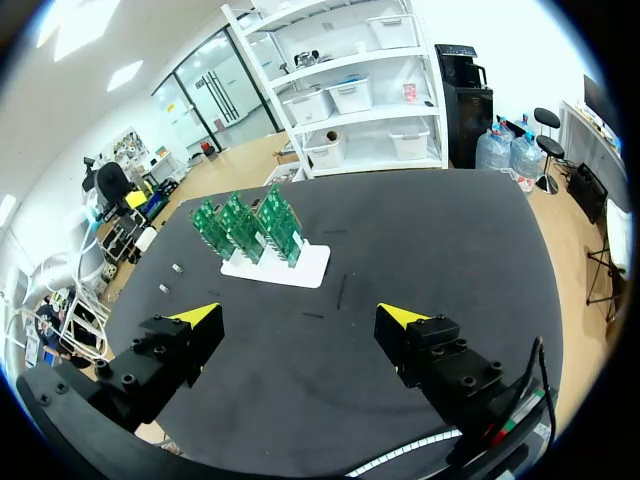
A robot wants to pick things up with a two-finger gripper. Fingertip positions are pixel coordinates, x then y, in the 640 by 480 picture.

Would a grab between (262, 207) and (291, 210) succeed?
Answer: Yes

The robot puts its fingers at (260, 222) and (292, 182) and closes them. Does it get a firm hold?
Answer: No

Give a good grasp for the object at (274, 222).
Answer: [[246, 228], [295, 199]]

